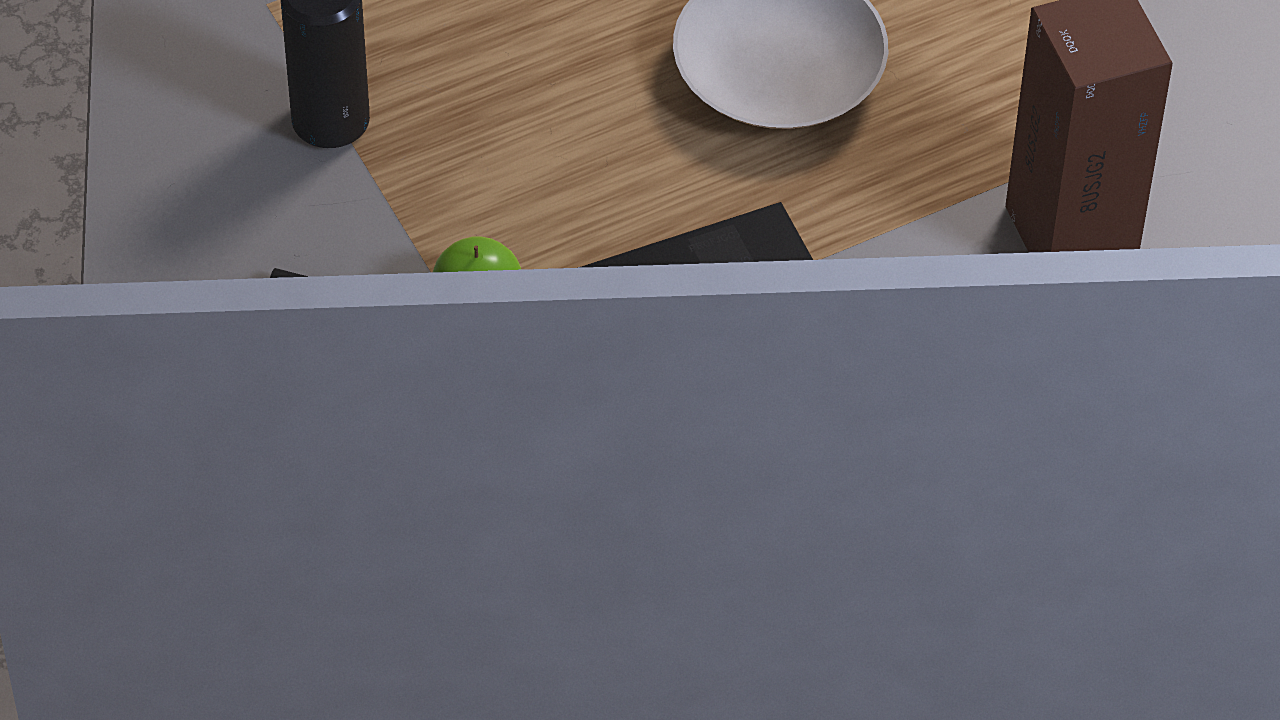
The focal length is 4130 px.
The segment joining the box at pixel (x=1087, y=126) and the spot at (x=343, y=23) has a length of 0.49 metres.
The spot at (x=1027, y=162) lies at roughly 2.69 metres from the camera.
Between the bowl at pixel (x=781, y=57) and the can at pixel (x=326, y=70), the distance is 0.33 metres.
